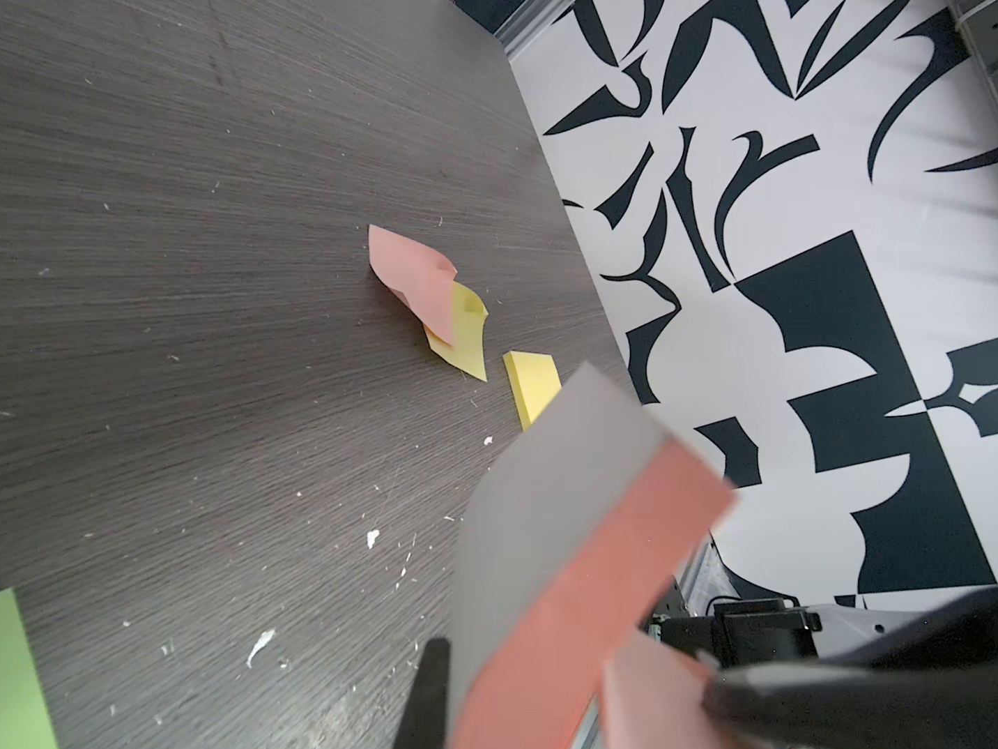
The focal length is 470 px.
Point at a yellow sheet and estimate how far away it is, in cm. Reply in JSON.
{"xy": [534, 379], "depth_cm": 45.3}
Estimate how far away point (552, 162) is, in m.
0.774
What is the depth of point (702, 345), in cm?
69.4
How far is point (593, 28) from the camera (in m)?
0.703
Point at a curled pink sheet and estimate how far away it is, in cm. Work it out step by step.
Location: (413, 268)
Edges: (370, 225), (452, 308)
Span in pixels = sqrt((452 - 370)^2 + (308 - 225)^2) = 117 px
True span: about 8.4 cm
Distance from the camera = focal length * true span / span in pixels = 470 * 8.4 / 117 = 33.7 cm
